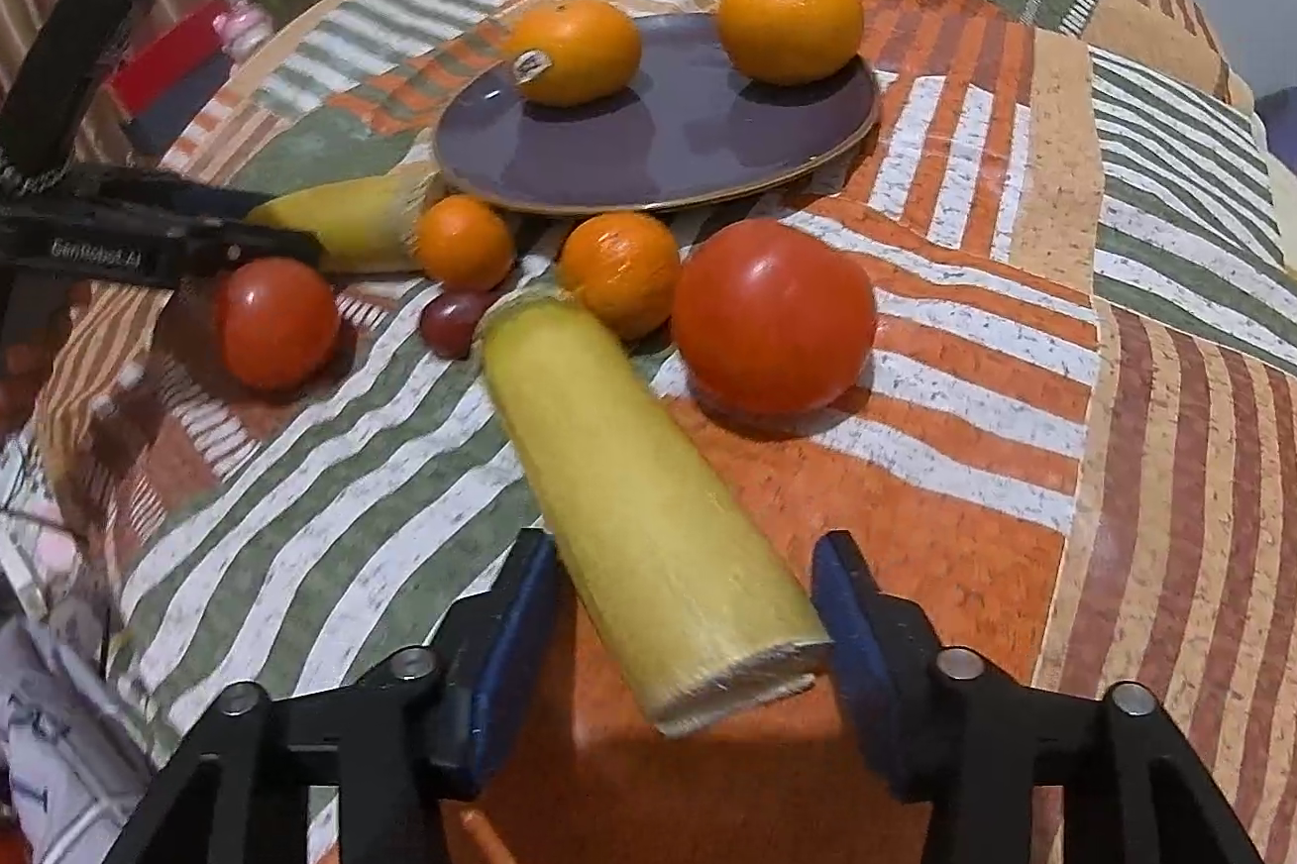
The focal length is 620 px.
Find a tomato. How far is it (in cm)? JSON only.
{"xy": [772, 325], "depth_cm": 13.6}
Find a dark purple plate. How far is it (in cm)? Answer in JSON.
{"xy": [695, 132], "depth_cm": 23.9}
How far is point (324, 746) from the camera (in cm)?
6.1
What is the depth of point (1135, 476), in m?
0.136
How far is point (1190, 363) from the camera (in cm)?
14.9
